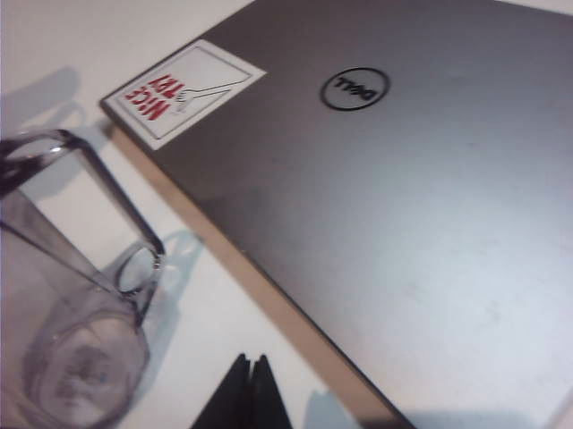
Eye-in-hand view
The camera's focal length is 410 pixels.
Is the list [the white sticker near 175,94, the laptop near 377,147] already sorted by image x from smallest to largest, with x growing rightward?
Yes
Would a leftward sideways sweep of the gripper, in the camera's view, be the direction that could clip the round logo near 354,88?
No
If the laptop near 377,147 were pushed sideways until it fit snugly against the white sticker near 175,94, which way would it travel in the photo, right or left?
Left
